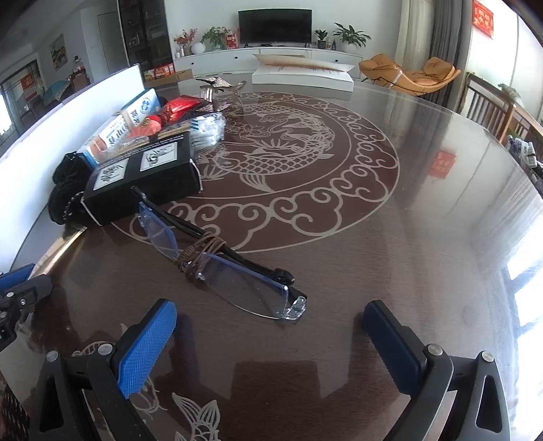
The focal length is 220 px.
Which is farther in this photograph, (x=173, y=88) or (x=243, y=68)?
(x=243, y=68)

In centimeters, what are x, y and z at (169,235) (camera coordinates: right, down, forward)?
(-7.1, 0.9, 14.3)

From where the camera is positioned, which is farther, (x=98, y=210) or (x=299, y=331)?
(x=98, y=210)

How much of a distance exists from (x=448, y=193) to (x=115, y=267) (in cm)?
30.4

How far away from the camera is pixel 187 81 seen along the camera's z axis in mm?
478

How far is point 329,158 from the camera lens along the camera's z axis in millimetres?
201

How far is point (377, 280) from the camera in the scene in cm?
12.0

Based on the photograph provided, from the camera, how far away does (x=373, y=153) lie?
21.1cm

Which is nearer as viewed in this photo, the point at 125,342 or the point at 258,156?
the point at 125,342

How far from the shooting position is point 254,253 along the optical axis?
0.444ft

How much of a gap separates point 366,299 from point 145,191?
0.169m

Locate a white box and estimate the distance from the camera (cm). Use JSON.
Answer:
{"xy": [301, 76], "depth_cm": 36.8}

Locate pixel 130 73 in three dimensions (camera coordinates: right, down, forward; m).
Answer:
(-0.271, -0.296, 0.298)

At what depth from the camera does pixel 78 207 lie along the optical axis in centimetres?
15.4

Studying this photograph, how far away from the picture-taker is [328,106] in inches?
11.75

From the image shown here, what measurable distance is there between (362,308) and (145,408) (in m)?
0.134

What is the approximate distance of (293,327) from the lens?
10.5 cm

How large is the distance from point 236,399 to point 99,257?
141 mm
